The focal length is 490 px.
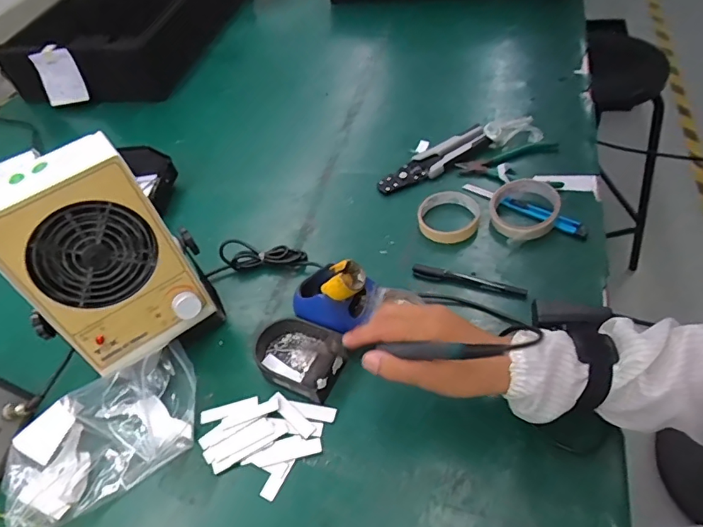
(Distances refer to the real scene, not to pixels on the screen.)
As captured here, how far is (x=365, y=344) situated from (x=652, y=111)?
1062 millimetres

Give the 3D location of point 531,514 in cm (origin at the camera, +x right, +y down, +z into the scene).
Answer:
(15.6, 21.8, 42.4)

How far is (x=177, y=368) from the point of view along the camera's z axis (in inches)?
22.15

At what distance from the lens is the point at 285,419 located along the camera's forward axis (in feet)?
1.685

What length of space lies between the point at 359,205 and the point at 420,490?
1.277 ft

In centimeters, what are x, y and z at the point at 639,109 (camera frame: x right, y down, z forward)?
(65.0, -34.9, 110.5)

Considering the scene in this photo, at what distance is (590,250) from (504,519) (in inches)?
12.78

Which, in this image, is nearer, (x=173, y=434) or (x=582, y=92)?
(x=173, y=434)

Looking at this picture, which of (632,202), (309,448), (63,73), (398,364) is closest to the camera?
(398,364)

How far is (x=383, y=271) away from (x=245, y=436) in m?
0.267

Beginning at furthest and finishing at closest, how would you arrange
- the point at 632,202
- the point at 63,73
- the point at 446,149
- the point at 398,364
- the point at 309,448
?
the point at 632,202 > the point at 63,73 > the point at 446,149 > the point at 309,448 > the point at 398,364

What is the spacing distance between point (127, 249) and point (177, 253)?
0.048 metres

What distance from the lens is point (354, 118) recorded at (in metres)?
0.845

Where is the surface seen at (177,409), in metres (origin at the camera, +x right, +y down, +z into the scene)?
(-0.194, 0.162, 0.544)

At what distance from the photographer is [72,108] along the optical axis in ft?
3.282

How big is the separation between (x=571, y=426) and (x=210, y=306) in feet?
1.293

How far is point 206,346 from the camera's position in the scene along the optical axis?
1.949 ft

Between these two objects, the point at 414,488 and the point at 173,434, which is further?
the point at 173,434

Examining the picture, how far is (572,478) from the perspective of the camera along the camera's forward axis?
439mm

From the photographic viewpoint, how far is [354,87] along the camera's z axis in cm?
88.8

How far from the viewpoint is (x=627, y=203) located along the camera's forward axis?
4.114 ft

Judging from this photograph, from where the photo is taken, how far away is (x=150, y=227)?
48.8 centimetres

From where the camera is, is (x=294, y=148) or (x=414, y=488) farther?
(x=294, y=148)
